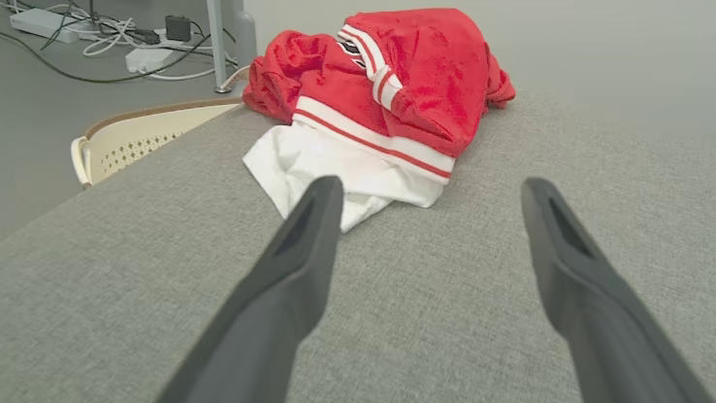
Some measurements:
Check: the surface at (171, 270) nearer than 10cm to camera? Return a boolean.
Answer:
False
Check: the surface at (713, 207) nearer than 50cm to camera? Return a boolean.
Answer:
True
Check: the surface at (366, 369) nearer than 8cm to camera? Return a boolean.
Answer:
False
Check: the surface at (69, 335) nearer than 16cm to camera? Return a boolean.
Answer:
False
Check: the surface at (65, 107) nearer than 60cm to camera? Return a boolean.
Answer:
False
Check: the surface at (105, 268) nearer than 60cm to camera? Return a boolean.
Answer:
True
